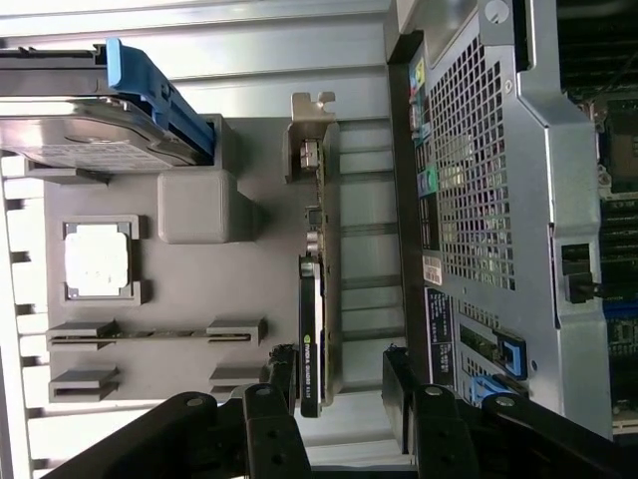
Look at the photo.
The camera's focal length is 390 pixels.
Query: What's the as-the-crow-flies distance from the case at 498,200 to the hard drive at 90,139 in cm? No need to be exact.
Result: 18
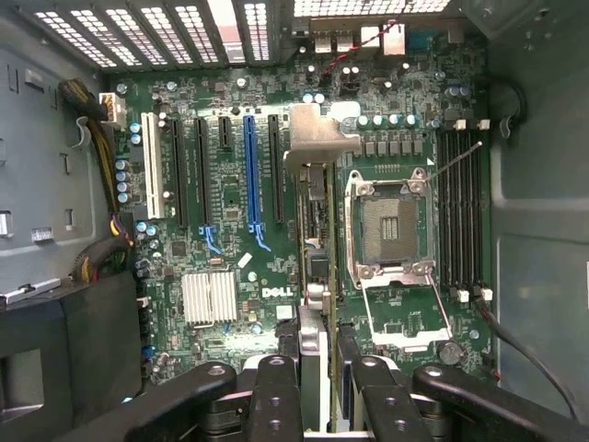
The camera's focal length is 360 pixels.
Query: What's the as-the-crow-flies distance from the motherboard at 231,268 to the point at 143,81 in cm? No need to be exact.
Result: 17
